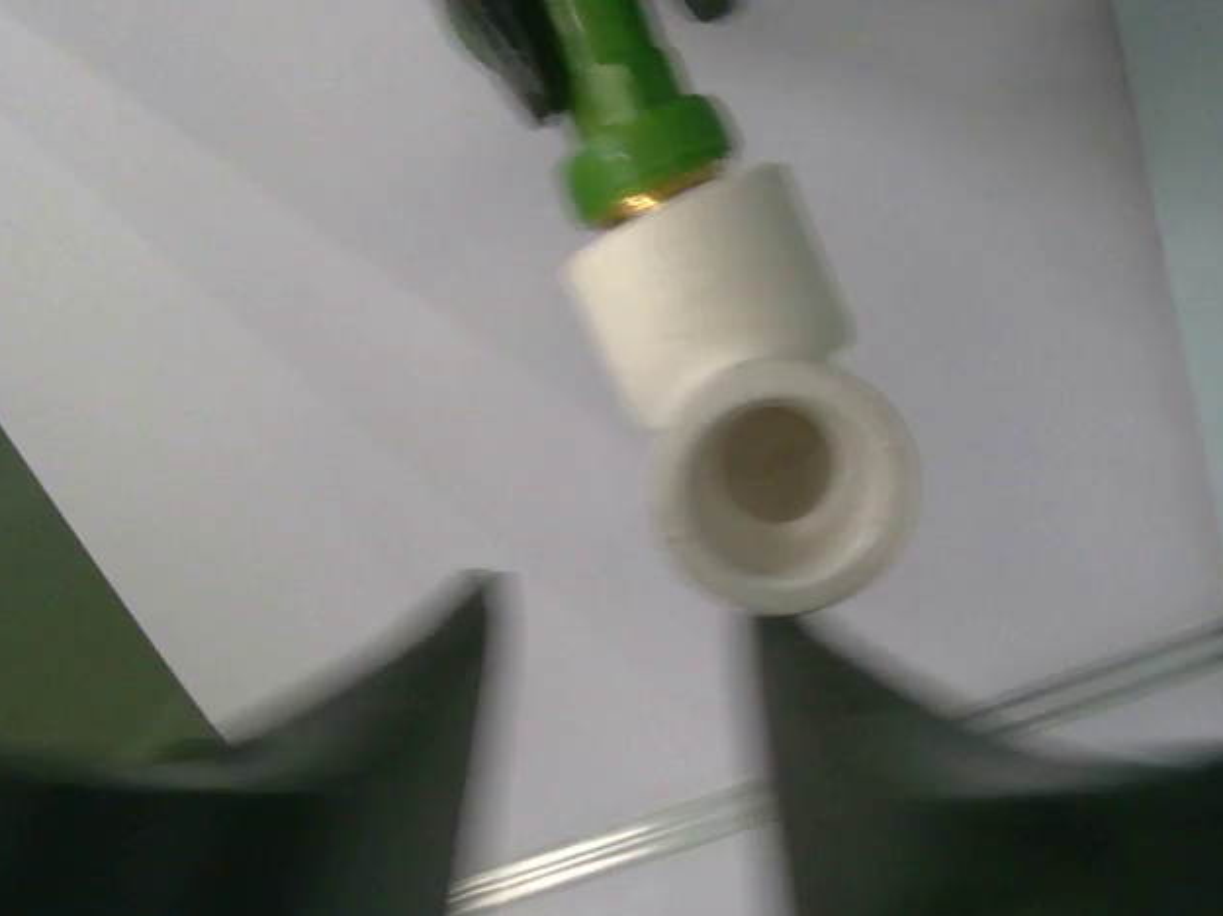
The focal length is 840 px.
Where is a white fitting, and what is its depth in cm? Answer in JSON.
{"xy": [785, 474], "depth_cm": 12.6}
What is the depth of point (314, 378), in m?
0.68
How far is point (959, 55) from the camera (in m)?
0.60
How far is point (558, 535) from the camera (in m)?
0.73
